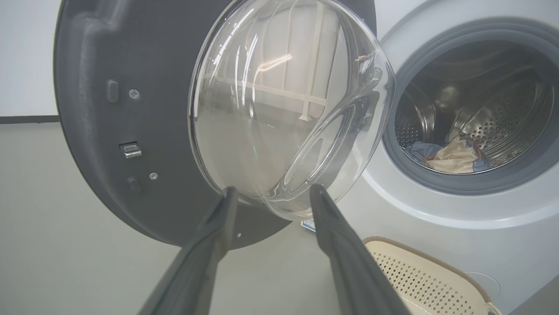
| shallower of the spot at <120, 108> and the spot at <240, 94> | the spot at <120, 108> |
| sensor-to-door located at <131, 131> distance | 170 mm |
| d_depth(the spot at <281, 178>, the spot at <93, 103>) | 96 mm |
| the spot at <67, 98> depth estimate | 141 mm |
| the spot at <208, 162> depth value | 226 mm |
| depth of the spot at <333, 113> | 258 mm |
